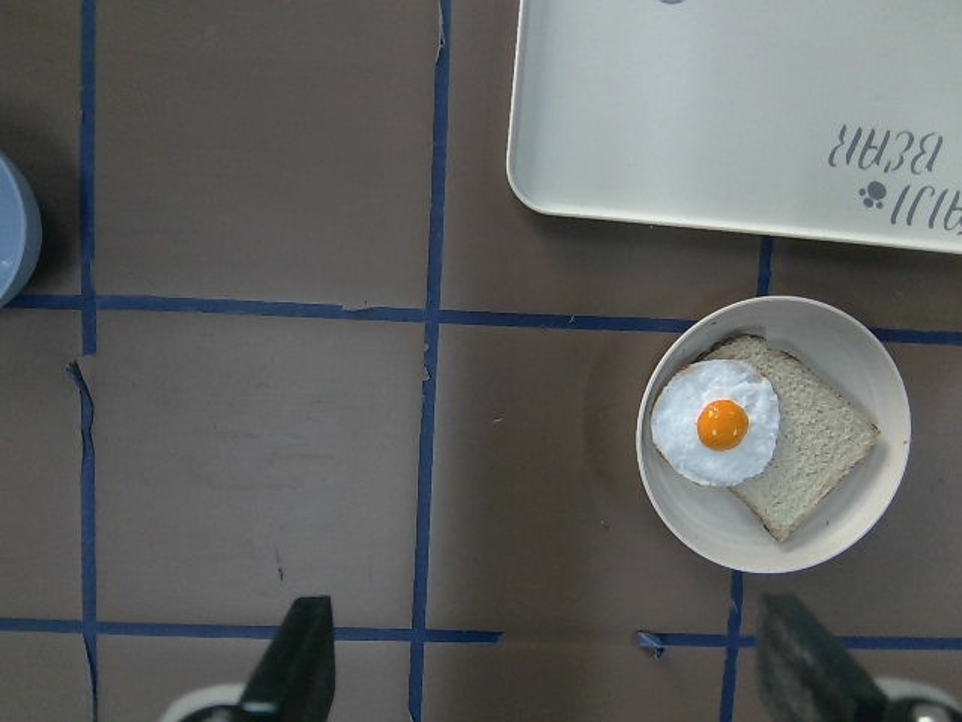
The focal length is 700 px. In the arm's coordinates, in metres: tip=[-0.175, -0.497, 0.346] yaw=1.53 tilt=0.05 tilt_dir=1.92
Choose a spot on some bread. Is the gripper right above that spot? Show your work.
Bread: at (827, 436)
Where the gripper would land: (481, 400)
Error right in the image: about 0.249 m
Error up in the image: about -0.029 m
Image right, in the arm's axes = (cos(yaw), sin(yaw)) = (cos(1.53), sin(1.53)) = (0.041, 0.999)
Image up, in the arm's axes = (-sin(yaw), cos(yaw)) = (-0.999, 0.041)
Move = error right * image right + error up * image up = 0.249 * (0.041, 0.999) + (-0.029) * (-0.999, 0.041) = (0.039, 0.248) m
New position = tip + move = (-0.175, -0.497) + (0.039, 0.248) = (-0.136, -0.249) m
Distance to move = sqrt(0.039^2 + 0.248^2) = 0.251 m
Lined up (within 0.02 m)? 0.251 >= 0.02, so no
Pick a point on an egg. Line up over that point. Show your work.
Egg: at (716, 409)
Where the gripper would land: (481, 400)
Error right in the image: about 0.163 m
Error up in the image: about -0.005 m
Image right, in the arm's axes = (cos(yaw), sin(yaw)) = (cos(1.53), sin(1.53)) = (0.041, 0.999)
Image up, in the arm's axes = (-sin(yaw), cos(yaw)) = (-0.999, 0.041)
Move = error right * image right + error up * image up = 0.163 * (0.041, 0.999) + (-0.005) * (-0.999, 0.041) = (0.012, 0.163) m
New position = tip + move = (-0.175, -0.497) + (0.012, 0.163) = (-0.163, -0.334) m
Distance to move = sqrt(0.012^2 + 0.163^2) = 0.163 m
Lined up to begin with (within 0.02 m)? 0.163 >= 0.02, so no
